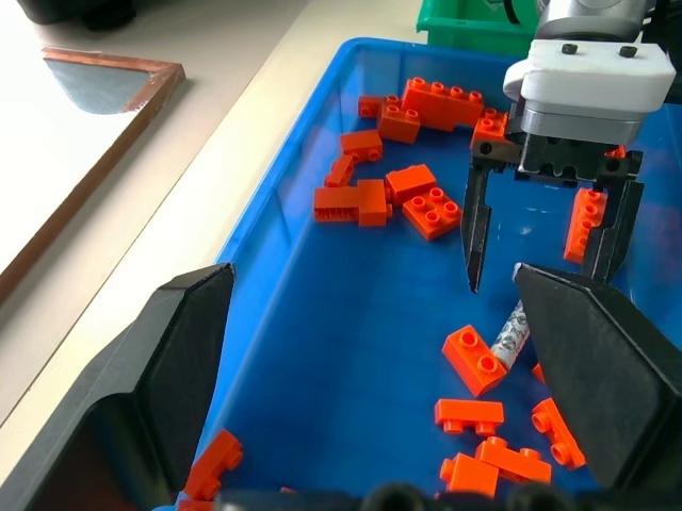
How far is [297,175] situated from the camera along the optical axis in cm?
23.8

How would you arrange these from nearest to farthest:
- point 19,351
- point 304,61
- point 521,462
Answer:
point 521,462
point 19,351
point 304,61

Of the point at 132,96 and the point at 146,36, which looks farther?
the point at 146,36

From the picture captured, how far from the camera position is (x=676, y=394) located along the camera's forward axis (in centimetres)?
5.6

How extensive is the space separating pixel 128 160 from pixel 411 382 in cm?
26.2

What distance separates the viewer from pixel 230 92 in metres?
0.36

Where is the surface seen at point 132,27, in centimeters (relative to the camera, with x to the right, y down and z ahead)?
(-21.9, -24.4, 43.5)

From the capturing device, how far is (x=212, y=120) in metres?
0.34

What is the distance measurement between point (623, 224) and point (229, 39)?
0.39 metres

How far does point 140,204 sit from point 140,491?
0.26m

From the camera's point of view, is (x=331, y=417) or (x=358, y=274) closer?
(x=331, y=417)

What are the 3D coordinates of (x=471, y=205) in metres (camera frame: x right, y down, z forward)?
(0.068, -0.027, 0.217)

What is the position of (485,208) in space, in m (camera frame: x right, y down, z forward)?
(0.074, -0.026, 0.215)

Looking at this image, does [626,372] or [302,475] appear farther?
[302,475]

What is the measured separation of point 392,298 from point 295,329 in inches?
2.22

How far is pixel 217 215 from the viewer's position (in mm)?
281

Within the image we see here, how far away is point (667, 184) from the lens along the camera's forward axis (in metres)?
0.22

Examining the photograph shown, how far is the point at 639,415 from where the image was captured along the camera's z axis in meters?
0.06

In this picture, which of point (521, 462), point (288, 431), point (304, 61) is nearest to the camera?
point (521, 462)

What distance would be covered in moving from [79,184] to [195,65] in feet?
0.57

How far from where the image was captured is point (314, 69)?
1.257ft

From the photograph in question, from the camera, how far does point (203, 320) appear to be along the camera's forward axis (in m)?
0.08

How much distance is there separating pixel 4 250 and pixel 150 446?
252 mm
